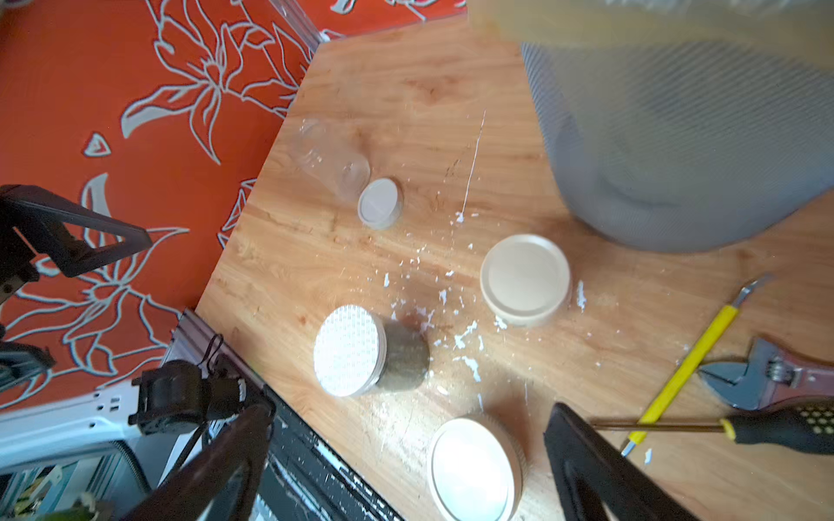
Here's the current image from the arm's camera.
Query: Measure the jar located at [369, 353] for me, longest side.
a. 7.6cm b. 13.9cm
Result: b
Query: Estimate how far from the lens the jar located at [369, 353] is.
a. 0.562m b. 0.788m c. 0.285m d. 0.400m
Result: c
